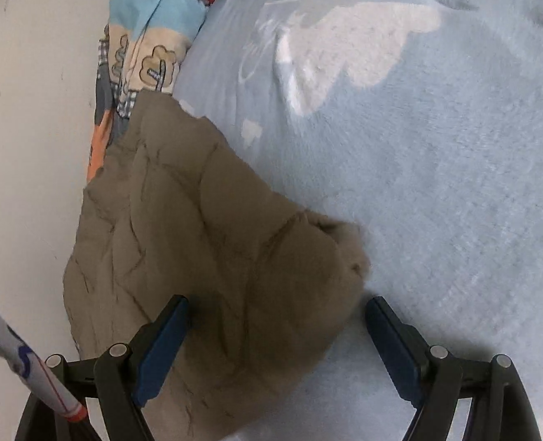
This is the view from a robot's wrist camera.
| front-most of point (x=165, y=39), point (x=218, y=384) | Point (x=218, y=384) |
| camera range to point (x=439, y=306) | 80 millimeters |
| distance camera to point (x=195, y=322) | 128 millimeters |
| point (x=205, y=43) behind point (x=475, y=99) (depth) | 291 millimeters |
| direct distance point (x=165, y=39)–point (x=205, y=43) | 84 millimeters |
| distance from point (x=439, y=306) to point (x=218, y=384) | 121 millimeters |
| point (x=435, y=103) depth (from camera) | 89 millimeters |
